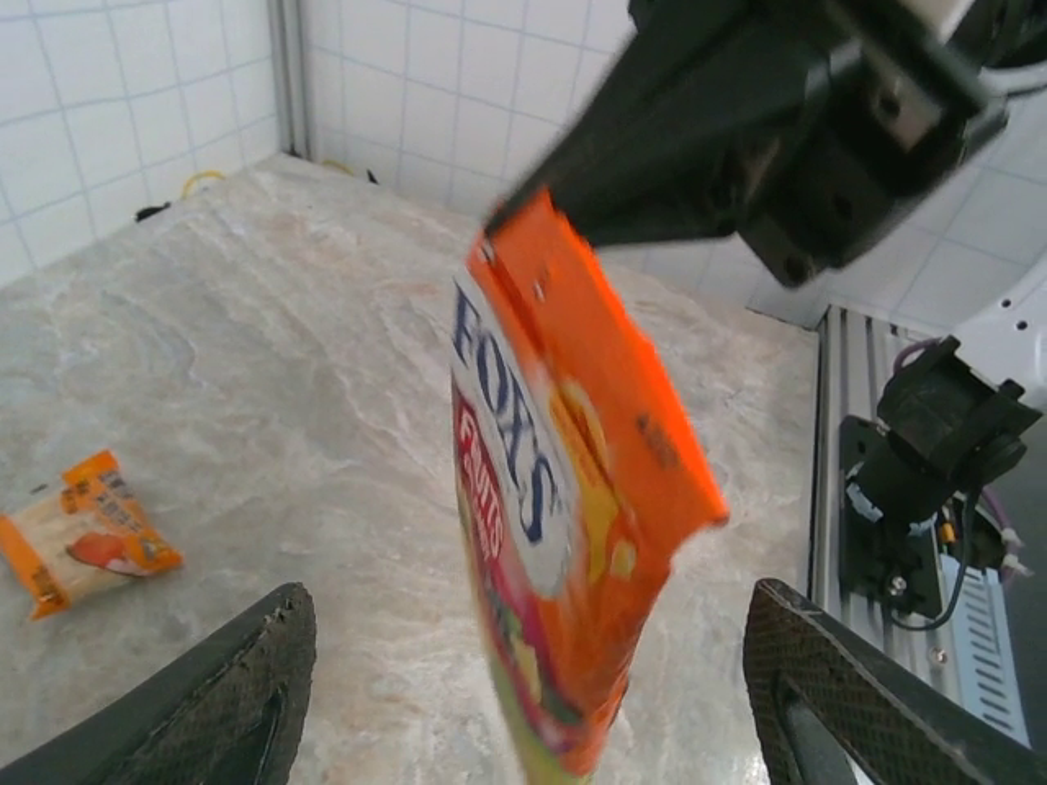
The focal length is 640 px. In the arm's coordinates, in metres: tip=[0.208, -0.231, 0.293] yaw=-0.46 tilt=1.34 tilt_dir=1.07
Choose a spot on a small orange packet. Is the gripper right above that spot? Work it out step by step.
Small orange packet: at (85, 538)
Spot straight below the gripper: below the picture
Error right in the picture ~ -0.223 m
Error up in the picture ~ 0.178 m
Picture right, in the arm's axes = (cos(yaw), sin(yaw)) = (cos(-0.46), sin(-0.46)) = (0.896, -0.444)
Picture up, in the arm's axes = (-sin(yaw), cos(yaw)) = (0.444, 0.896)
Move = error right * picture right + error up * picture up = -0.223 * (0.896, -0.444) + 0.178 * (0.444, 0.896) = (-0.121, 0.259) m
Goal = tip + move = (0.208, -0.231) + (-0.121, 0.259) = (0.087, 0.028) m
Distance to move = sqrt((-0.121)**2 + 0.259**2) = 0.286 m
Lined up (within 0.02 m)? 0.286 >= 0.02, so no
